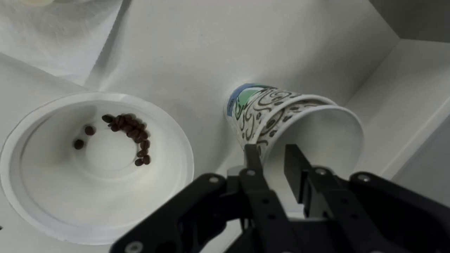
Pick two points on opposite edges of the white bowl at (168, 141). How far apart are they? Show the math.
Real size ≈ 14.9 cm
Edges: (21, 216), (160, 109)
Apparent size = √((160 - 21)² + (216 - 109)²) = 175 px
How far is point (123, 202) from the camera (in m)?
0.28
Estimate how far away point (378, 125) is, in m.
0.31
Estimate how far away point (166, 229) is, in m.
0.09
